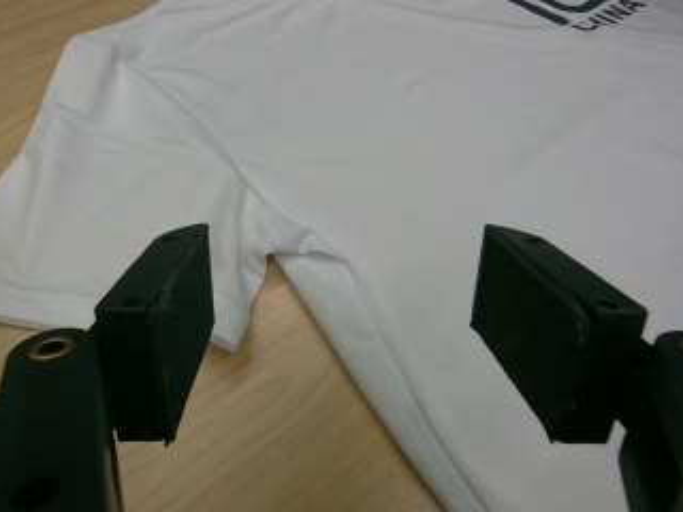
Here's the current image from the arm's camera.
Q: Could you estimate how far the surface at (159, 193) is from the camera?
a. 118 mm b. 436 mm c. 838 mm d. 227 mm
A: d
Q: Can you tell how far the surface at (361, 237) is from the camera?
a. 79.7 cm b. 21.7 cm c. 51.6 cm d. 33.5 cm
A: b
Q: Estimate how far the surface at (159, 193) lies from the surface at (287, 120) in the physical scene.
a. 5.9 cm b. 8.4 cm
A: b
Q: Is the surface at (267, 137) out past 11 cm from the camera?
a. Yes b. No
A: a
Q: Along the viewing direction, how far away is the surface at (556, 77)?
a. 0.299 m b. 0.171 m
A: a
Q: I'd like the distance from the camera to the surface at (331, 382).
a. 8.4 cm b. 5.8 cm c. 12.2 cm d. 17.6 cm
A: d
